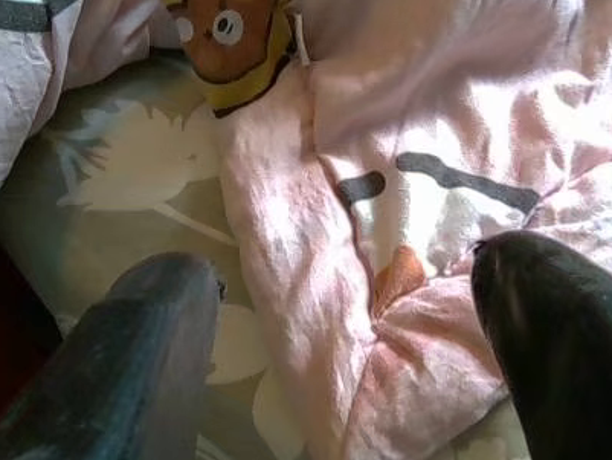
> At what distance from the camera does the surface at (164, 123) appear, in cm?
It's roughly 26.1 cm from the lens.
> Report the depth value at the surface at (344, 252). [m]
Looks like 0.212 m.
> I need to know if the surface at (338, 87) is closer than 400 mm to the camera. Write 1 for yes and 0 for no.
1
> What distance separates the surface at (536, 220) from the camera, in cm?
About 20.8 cm from the camera.
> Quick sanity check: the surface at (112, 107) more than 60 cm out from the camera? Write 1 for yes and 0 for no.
0
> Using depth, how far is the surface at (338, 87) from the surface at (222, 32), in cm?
Around 4.9 cm, point to point.
